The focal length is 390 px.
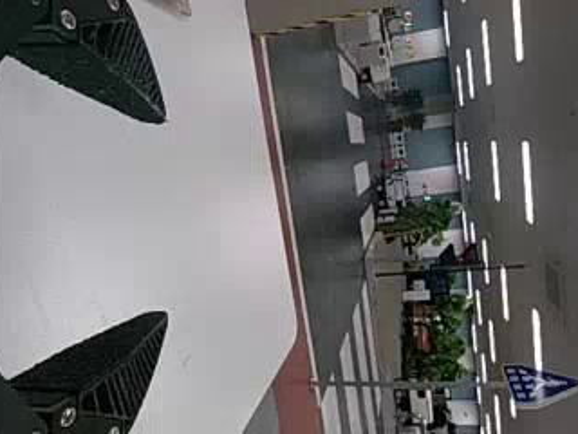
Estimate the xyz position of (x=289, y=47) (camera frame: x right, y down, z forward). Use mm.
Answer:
(15, -1640, 3801)

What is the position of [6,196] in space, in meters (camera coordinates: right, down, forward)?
(-0.176, -0.013, 0.258)

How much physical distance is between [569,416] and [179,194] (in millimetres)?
6598

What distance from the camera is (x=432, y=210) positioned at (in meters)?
9.255

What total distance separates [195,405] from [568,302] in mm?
5633

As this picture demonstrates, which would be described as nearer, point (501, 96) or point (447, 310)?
point (501, 96)

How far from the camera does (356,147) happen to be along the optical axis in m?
7.463

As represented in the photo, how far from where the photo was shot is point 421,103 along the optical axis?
1130.0cm

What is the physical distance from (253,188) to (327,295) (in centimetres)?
374.0

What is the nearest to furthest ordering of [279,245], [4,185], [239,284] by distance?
1. [4,185]
2. [239,284]
3. [279,245]

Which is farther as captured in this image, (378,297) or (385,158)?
(385,158)

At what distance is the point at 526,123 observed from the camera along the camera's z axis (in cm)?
563.9

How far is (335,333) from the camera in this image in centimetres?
431.5

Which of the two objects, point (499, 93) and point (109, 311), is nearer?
point (109, 311)

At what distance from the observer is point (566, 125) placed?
13.483 feet

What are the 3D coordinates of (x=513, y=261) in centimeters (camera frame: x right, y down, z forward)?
(441.7, 87.1, 734.4)

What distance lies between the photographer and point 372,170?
9544 millimetres

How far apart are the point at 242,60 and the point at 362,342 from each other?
225.79 inches

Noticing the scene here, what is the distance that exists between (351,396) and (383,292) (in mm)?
4065

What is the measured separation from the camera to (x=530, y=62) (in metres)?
5.157

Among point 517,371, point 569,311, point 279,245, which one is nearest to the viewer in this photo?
point 279,245

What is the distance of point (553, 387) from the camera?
103.68 inches

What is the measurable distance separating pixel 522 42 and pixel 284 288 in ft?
20.819
